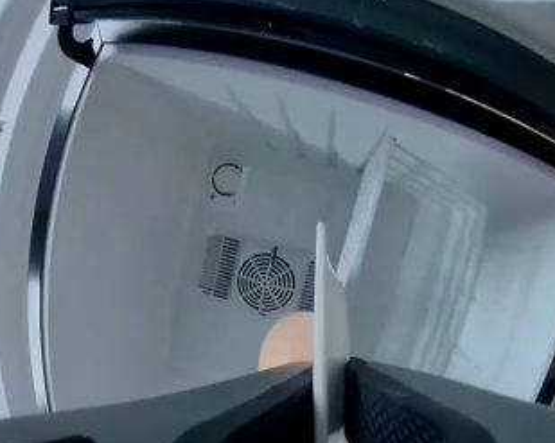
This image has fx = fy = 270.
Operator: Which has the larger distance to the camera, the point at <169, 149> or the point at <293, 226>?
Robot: the point at <293, 226>
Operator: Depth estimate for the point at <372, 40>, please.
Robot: 10.9 centimeters
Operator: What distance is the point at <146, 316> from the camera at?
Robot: 34.7 centimeters
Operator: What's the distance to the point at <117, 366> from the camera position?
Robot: 29.4 centimeters
